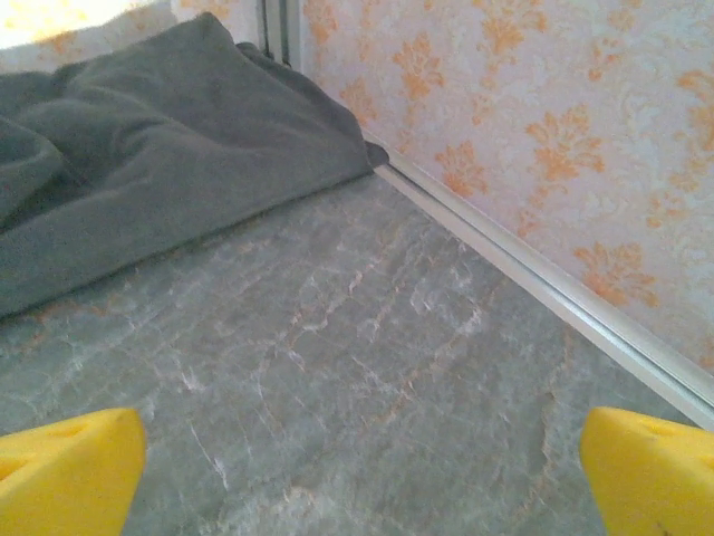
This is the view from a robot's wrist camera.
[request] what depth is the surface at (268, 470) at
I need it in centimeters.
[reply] 16.4 cm
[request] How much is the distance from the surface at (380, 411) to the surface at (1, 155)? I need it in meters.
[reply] 0.235 m
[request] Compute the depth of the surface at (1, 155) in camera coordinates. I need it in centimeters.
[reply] 22.8 cm
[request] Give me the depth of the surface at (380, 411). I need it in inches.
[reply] 7.3 in
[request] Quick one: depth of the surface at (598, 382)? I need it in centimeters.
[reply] 20.4 cm
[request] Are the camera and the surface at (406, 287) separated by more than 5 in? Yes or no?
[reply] Yes
